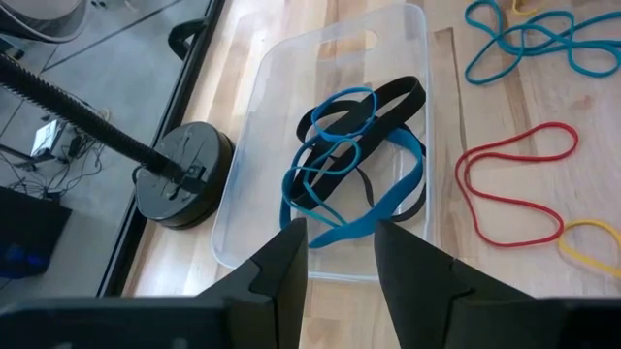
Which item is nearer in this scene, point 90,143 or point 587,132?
point 587,132

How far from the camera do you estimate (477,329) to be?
0.166 feet

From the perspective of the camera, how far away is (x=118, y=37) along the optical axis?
10.915 ft

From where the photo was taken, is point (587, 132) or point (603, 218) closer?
point (603, 218)

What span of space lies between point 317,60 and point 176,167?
0.666 ft

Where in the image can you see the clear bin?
(254,145)

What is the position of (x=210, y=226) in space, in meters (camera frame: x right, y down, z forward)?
(-0.109, 0.052, 0.332)

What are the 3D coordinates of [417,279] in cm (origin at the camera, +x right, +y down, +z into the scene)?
(2.4, 2.4, 7.2)

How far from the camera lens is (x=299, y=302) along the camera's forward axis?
0.084 meters

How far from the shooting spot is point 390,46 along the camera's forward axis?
324mm

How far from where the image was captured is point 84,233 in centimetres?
203.8

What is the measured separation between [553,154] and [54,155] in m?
3.308

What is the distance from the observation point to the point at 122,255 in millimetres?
356

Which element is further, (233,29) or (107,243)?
(107,243)

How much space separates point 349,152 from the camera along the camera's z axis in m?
0.249

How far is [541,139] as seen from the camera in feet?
0.714

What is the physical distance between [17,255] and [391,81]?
8.385 feet

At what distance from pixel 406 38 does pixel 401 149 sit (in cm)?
13.4
